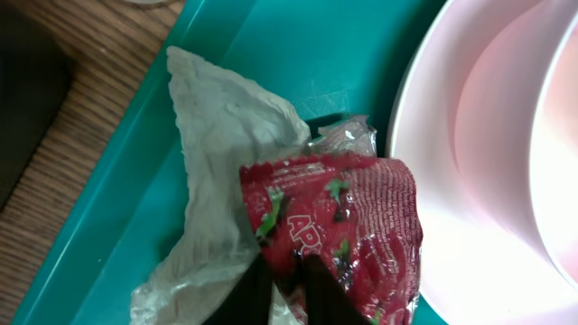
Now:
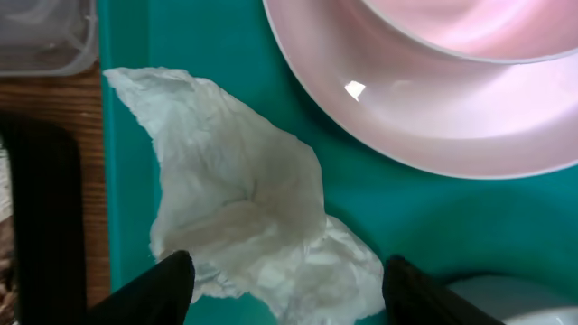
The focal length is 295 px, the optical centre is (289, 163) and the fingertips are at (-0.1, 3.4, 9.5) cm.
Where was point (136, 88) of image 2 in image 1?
[196, 83]
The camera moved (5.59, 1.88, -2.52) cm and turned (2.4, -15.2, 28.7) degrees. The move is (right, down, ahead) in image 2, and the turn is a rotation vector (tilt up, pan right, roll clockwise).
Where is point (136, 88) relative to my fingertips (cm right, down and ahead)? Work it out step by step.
Match in image 1: (196, 83)
Lens distortion: small
With the camera's turn undone = (196, 83) rotated by (-2.4, 15.2, -28.7) degrees = (253, 132)
Shift in x = 253 − 136 = 117 px
Pixels from centre = 253 − 289 = -36 px
Depth = (focal length × move right − pixels from centre × move ahead) ÷ shift = (295 × 5.59 − (-36) × (-2.52)) ÷ 117 = (1649.05 − 90.72) ÷ 117 = 1558.33 ÷ 117 = 13.3 cm
Right of the camera ≈ -7.0 cm
Down from the camera ≈ -3.5 cm
Offset = (right, down, depth) − fingertips = (-7.0, -3.5, 13.3) − (-0.1, 3.4, 9.5) = (-6.9, -6.9, 3.8) cm
Between the fingers? no
